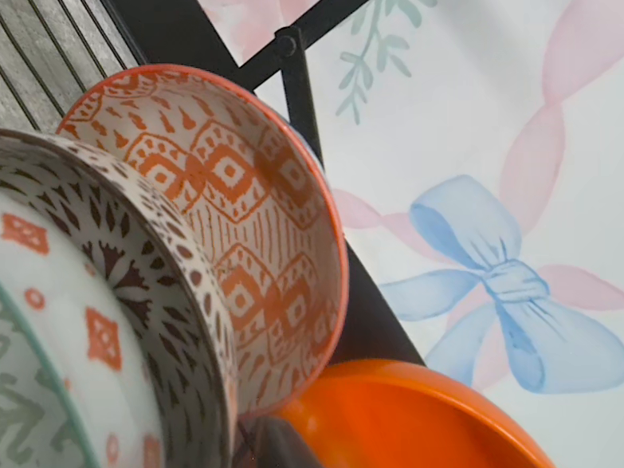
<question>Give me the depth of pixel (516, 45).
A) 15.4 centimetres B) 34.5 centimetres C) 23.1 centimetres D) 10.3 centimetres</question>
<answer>B</answer>
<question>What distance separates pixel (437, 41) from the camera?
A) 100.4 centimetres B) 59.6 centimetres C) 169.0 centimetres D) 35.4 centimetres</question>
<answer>D</answer>
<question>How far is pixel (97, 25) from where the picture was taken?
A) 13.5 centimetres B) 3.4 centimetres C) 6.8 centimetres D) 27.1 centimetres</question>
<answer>D</answer>
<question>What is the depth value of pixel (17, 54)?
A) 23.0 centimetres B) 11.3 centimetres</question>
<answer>A</answer>
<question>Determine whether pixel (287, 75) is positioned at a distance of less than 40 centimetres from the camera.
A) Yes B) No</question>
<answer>A</answer>
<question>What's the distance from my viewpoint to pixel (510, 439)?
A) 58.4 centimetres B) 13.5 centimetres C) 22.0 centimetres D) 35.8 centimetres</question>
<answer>C</answer>
